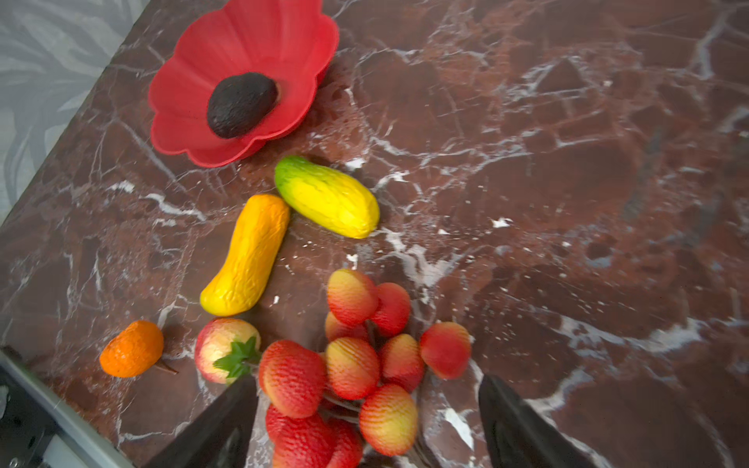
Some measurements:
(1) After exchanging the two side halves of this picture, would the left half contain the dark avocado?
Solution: no
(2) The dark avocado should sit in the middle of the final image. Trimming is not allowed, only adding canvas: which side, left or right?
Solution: left
